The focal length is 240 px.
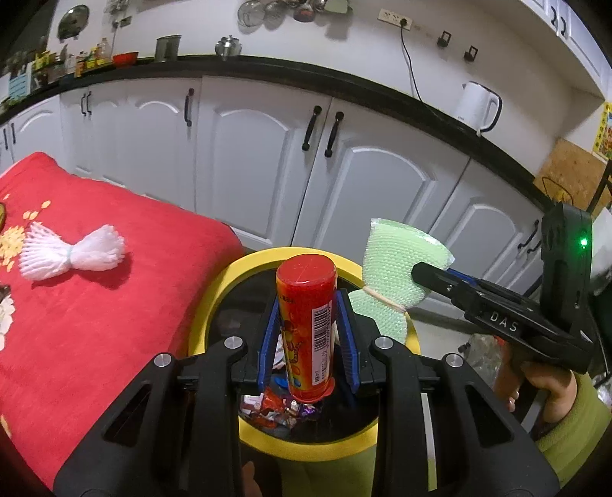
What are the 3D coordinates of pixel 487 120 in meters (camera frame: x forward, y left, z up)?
(0.637, -0.726, 0.493)

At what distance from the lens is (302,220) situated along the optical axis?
0.744m

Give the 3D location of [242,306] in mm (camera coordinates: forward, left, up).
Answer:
(287, 82, -81)

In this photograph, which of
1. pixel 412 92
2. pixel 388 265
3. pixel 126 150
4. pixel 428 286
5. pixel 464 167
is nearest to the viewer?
pixel 428 286

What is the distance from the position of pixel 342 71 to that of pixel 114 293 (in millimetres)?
1152

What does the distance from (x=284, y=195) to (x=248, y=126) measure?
23.7 cm

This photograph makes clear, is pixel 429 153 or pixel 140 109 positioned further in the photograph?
pixel 140 109

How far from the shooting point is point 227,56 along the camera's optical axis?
796 millimetres

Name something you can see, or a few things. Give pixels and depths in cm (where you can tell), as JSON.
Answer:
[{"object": "red snack tube", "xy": [308, 325], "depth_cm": 9.8}, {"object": "white foam net", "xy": [73, 256]}, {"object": "white kettle", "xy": [478, 107], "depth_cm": 62.5}, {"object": "green net", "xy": [398, 264]}, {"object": "red flowered cloth", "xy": [96, 317]}, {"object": "yellow-rimmed bin", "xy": [214, 302], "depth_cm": 24.4}]

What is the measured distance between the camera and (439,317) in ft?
2.951

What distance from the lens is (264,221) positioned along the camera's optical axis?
0.785 metres

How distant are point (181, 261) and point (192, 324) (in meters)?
0.063

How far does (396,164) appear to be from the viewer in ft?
1.841

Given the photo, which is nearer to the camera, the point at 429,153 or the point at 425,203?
the point at 429,153

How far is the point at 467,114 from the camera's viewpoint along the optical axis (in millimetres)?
671

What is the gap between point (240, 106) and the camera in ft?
1.828

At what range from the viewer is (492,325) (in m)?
0.103

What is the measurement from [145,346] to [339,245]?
0.678 metres
